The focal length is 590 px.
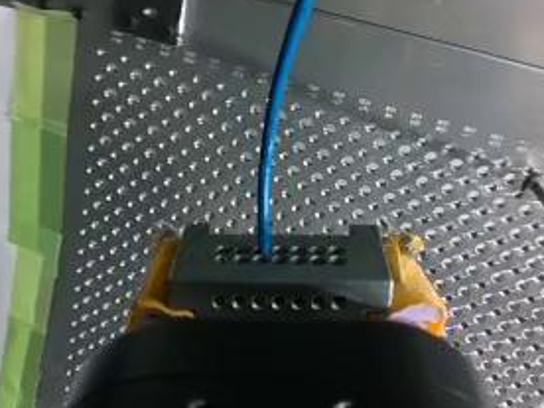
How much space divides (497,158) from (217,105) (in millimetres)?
229

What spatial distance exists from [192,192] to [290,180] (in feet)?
0.30

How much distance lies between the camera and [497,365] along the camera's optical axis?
1.701 ft

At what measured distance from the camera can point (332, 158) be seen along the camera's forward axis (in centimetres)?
49.1

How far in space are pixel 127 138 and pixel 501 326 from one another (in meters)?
0.36

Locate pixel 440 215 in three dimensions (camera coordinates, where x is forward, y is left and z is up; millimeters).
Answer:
(489, -139, -10)

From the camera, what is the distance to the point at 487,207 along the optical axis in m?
0.48

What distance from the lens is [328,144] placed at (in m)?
0.49

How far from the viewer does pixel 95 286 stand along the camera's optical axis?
0.59 m

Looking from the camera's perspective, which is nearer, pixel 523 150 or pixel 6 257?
pixel 523 150

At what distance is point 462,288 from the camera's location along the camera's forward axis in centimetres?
50.3

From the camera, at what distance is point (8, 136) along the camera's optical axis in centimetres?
58.0

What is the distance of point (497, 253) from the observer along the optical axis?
48.6 centimetres

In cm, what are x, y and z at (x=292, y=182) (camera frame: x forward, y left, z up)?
(50.6, -1.8, 1.8)

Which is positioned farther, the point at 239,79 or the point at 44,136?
the point at 44,136

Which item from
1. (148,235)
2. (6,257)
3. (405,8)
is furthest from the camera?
(6,257)

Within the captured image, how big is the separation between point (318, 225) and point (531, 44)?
0.21 m

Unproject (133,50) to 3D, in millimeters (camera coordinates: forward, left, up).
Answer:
(501, 115, 127)

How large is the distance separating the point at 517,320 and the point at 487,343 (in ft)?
0.11

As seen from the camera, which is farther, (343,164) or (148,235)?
(148,235)

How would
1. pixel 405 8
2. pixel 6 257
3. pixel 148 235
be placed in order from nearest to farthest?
pixel 405 8
pixel 148 235
pixel 6 257

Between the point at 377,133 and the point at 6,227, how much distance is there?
39.1cm

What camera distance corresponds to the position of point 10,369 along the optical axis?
2.207 ft
